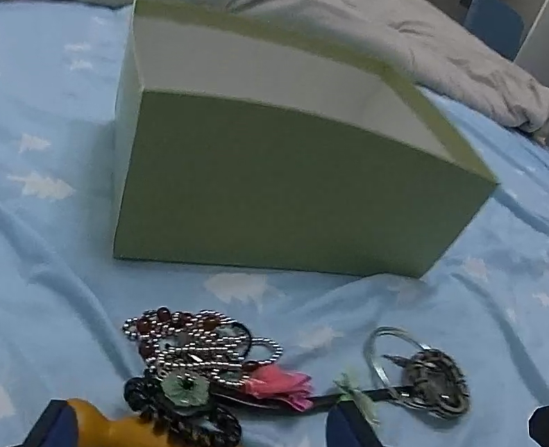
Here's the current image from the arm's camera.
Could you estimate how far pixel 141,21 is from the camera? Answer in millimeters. approx. 295 mm
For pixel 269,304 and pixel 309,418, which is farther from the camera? pixel 269,304
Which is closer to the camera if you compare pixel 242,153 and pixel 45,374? pixel 45,374
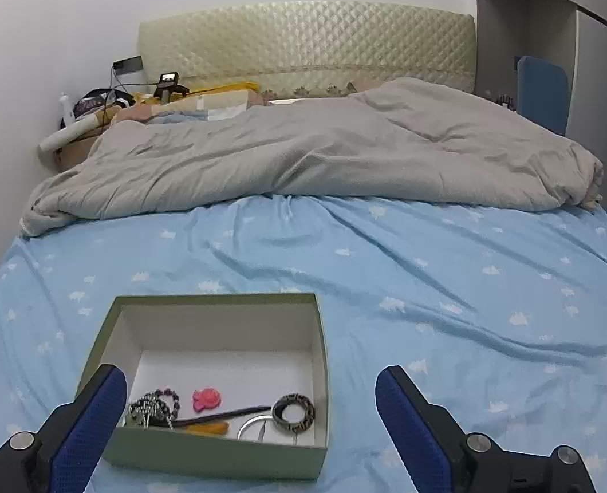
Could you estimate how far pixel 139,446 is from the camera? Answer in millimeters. approx. 255 mm
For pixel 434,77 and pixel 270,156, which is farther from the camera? pixel 434,77
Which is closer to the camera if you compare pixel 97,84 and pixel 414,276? pixel 414,276
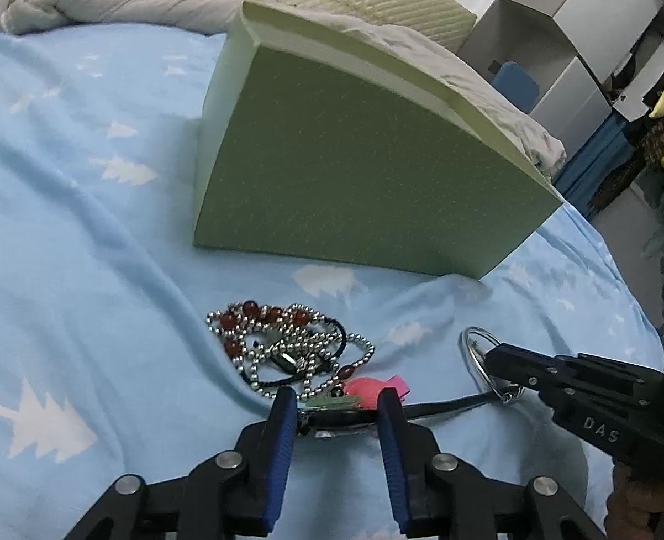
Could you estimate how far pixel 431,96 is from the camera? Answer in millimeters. approx. 307 mm
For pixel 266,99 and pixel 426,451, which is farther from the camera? pixel 266,99
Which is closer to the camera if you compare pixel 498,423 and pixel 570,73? pixel 498,423
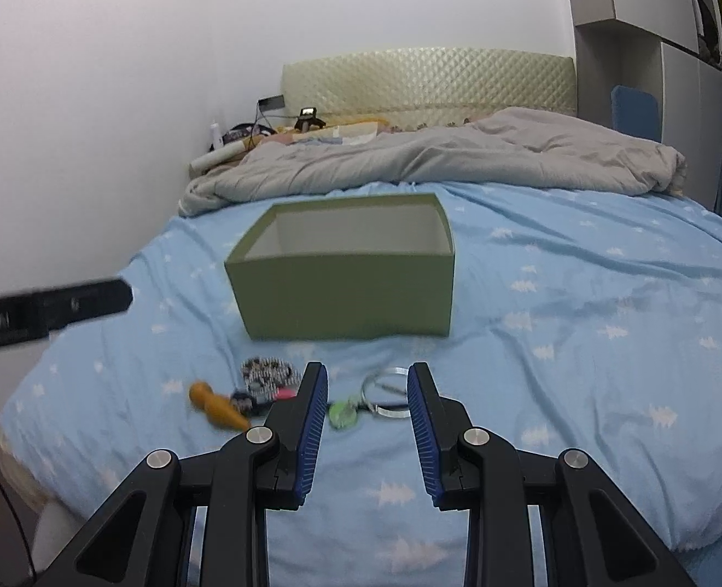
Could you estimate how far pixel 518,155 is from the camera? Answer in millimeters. approx. 763 mm
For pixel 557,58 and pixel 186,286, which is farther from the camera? pixel 557,58
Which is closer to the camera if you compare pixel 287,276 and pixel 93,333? pixel 287,276
